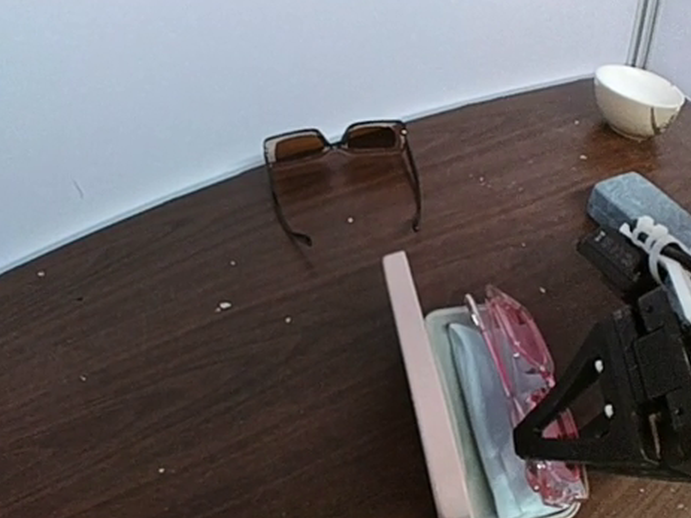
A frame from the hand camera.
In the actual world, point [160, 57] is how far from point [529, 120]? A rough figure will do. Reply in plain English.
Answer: Point [160, 57] and point [529, 120] are 43 cm apart.
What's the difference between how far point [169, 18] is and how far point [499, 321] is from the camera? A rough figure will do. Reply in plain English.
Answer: The offset in depth of point [169, 18] relative to point [499, 321] is 12 cm.
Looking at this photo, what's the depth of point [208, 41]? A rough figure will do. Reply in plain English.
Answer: From where the picture was taken, point [208, 41] is about 46 cm away.
